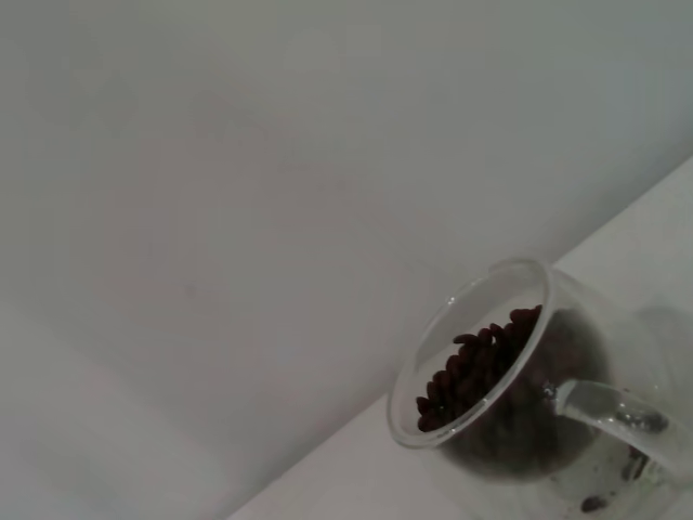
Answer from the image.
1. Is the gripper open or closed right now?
Can't tell, no gripper visible
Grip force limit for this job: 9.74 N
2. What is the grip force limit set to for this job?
9.74 N
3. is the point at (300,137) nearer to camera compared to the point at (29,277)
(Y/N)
Y
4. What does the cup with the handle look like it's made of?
It looks like it is made of clear glass or clear plastic.
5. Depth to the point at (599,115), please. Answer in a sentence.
The point at (599,115) sits about 368 mm away.
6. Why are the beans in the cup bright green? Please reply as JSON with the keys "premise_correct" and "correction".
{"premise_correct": false, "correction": "The beans are dark reddish-brown, not bright green."}
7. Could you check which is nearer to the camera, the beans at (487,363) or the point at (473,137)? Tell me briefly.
Should be the beans at (487,363).
